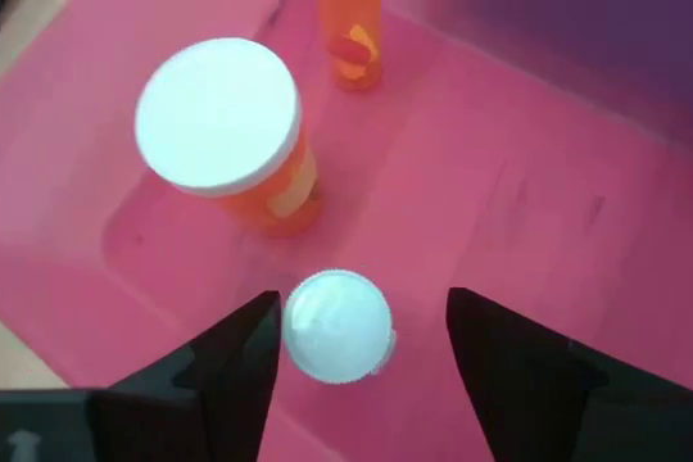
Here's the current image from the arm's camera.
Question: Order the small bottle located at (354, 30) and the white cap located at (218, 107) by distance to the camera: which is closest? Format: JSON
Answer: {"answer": "white cap"}

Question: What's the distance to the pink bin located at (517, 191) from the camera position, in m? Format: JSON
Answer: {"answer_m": 0.164}

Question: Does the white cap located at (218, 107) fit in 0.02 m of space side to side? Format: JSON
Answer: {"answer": false}

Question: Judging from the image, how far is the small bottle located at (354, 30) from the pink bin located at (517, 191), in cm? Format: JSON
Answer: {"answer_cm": 8.9}

